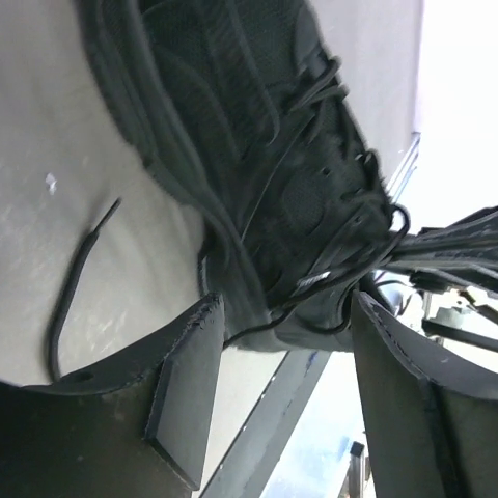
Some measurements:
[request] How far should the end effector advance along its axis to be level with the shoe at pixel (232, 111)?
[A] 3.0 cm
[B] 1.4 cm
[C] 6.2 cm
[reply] [C]
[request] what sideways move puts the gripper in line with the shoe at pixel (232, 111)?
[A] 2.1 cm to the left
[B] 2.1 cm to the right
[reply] [A]
